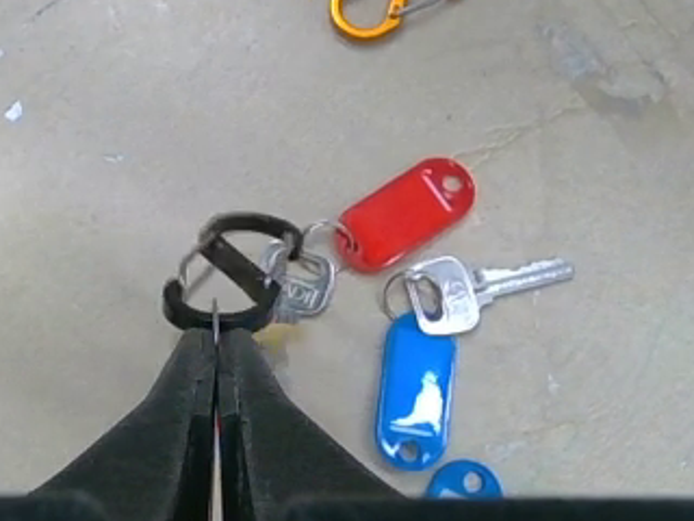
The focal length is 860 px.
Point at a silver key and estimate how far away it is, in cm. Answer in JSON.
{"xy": [465, 289], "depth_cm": 26.5}
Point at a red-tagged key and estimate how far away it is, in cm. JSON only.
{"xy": [428, 200], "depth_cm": 26.9}
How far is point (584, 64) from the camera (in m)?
0.279
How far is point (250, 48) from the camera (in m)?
0.282
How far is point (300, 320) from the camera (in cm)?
26.8
